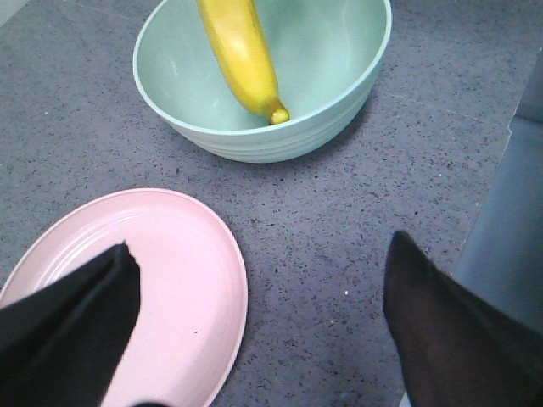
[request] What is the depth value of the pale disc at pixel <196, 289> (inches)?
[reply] around 12.4 in
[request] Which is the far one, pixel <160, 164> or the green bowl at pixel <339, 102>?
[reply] pixel <160, 164>
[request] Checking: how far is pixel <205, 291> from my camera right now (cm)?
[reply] around 31.3 cm
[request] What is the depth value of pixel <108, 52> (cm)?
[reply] around 49.8 cm
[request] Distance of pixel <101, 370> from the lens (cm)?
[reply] around 8.9 cm
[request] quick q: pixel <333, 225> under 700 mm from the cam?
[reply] yes
